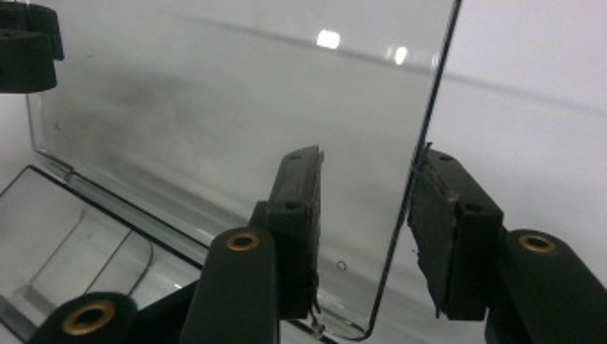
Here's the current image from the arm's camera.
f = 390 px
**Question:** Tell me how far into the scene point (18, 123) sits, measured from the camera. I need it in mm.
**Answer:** 292mm

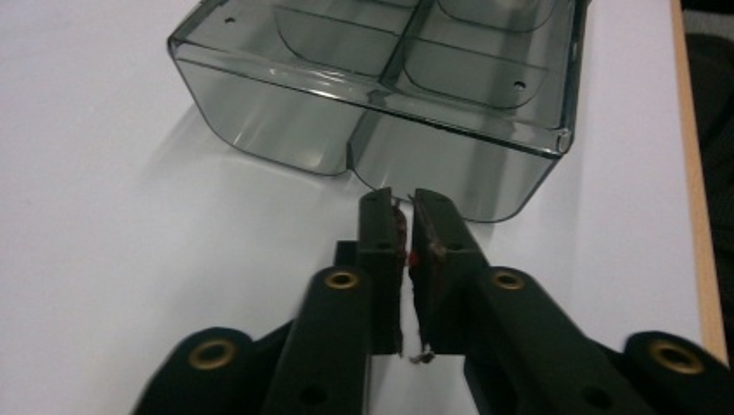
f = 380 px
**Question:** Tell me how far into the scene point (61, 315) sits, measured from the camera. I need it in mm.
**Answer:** 122mm

